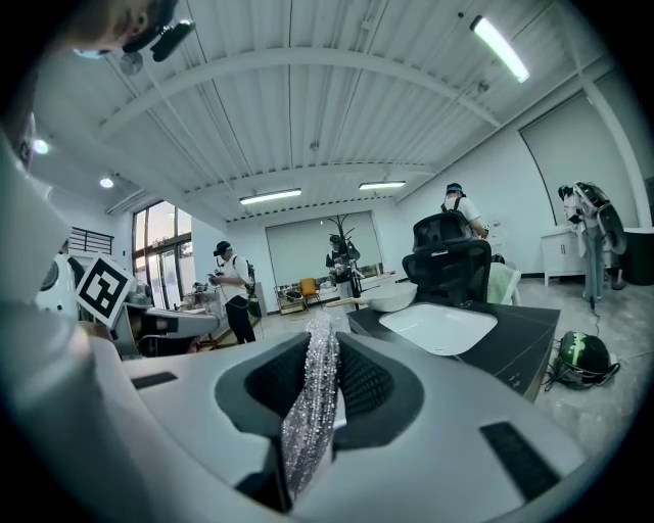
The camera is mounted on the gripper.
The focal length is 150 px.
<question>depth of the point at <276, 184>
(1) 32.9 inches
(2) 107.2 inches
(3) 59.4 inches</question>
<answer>2</answer>
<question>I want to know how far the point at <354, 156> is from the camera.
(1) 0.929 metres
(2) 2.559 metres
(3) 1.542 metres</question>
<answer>2</answer>
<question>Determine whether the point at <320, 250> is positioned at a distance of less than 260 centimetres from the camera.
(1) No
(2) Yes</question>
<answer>1</answer>
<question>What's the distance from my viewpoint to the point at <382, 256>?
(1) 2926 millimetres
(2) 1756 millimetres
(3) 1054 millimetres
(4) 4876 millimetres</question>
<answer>4</answer>
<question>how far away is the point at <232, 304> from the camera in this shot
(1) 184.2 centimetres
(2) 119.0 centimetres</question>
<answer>1</answer>
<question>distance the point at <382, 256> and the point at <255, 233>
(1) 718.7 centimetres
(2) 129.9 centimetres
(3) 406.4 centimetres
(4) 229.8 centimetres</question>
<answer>3</answer>
